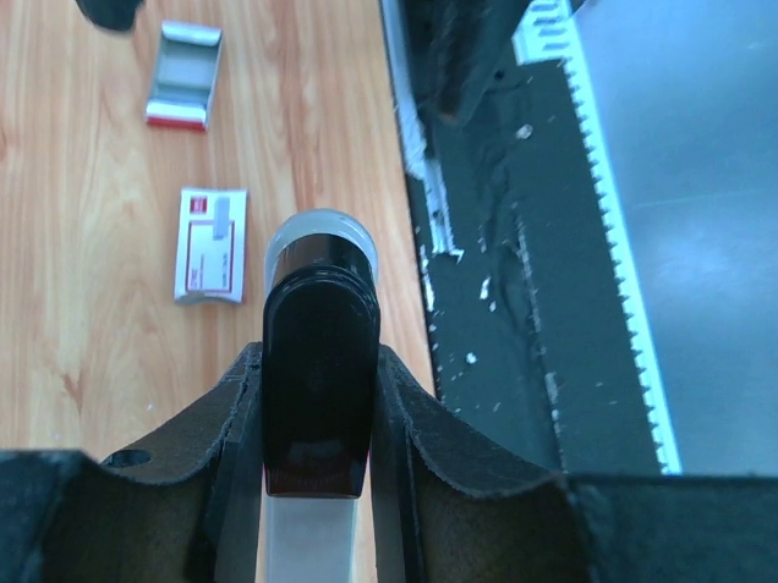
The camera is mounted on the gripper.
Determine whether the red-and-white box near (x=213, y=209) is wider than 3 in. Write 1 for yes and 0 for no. 0
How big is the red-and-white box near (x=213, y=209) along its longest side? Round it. approximately 7 cm
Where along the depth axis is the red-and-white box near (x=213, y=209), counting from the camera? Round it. approximately 31 cm
